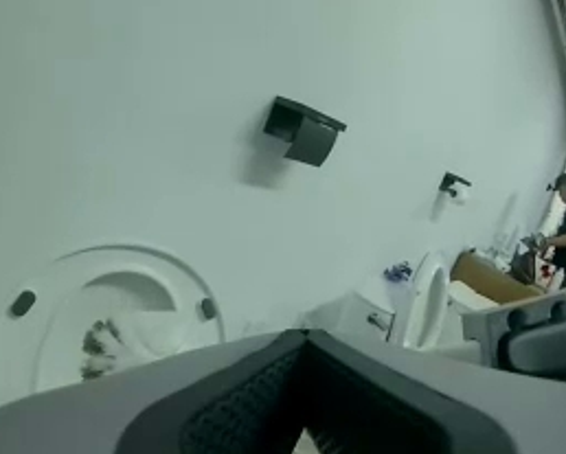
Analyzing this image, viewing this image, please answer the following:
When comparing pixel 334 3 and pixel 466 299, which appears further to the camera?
pixel 466 299

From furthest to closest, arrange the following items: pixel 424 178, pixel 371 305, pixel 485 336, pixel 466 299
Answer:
pixel 466 299
pixel 424 178
pixel 371 305
pixel 485 336

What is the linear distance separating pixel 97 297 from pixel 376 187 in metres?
1.009

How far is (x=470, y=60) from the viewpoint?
1.257 m

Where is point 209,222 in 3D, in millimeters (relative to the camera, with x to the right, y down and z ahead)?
(-188, -9, 846)

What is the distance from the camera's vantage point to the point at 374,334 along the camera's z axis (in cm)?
110.0

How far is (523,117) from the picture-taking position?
76.93 inches

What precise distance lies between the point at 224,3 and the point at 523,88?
214.0 centimetres

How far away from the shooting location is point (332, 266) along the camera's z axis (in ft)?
4.147

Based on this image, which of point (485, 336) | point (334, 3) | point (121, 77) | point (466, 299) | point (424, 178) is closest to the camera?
point (485, 336)

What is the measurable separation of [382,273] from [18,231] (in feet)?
3.747

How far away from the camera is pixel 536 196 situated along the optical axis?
310.6 cm

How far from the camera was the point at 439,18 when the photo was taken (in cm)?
101.5

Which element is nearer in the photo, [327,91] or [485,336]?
[485,336]

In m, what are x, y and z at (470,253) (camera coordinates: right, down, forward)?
(1.343, 0.225, 2.213)

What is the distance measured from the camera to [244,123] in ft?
2.533

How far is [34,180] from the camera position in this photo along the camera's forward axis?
1.840ft

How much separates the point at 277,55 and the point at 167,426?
0.811 m

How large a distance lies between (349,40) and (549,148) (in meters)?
3.271

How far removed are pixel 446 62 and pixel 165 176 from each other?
1.174m

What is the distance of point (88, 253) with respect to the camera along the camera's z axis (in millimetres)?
412

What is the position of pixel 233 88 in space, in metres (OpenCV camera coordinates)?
(-0.117, -0.316, 0.714)

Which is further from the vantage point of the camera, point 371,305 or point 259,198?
point 371,305
